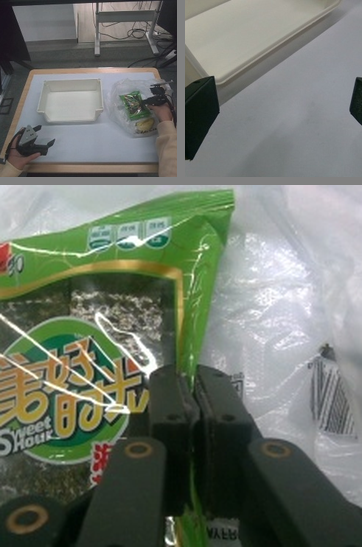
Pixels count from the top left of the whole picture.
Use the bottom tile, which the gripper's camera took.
the barcode label at pixel (329, 395) actual length (mm)	27
estimated depth of the barcode label at pixel (329, 395) (mm)	108
the green seaweed snack packet at pixel (59, 382) depth from viewpoint (mm)	107
